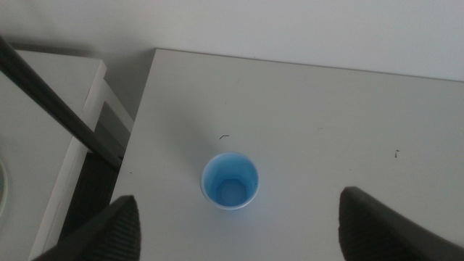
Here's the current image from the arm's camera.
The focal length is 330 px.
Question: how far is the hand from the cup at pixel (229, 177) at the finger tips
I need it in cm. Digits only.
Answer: 35.2

